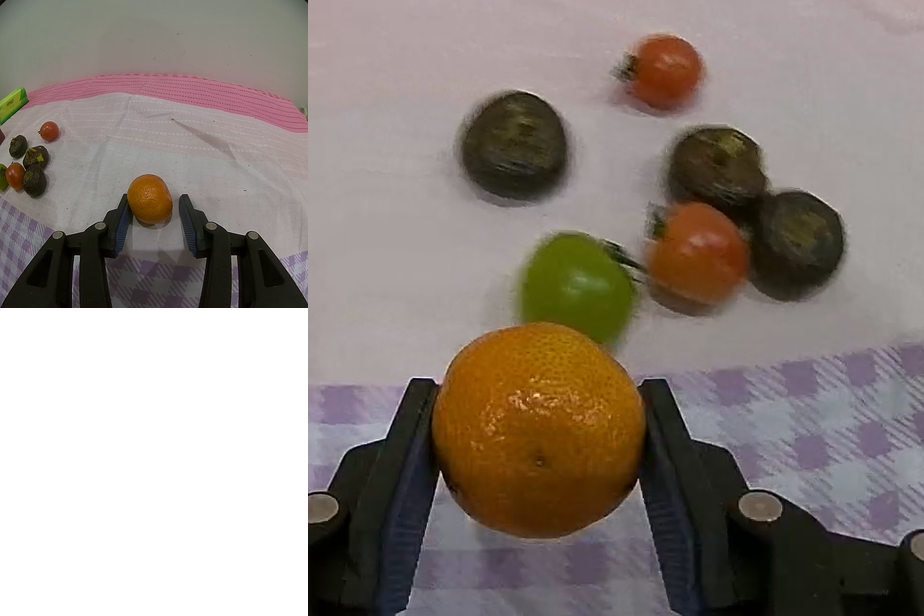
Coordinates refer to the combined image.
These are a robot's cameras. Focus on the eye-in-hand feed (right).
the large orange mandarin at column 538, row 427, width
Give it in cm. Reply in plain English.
3.7cm
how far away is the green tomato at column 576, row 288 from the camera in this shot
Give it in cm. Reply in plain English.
It's roughly 17.0cm from the lens.
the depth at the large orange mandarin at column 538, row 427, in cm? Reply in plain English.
Approximately 9.2cm.
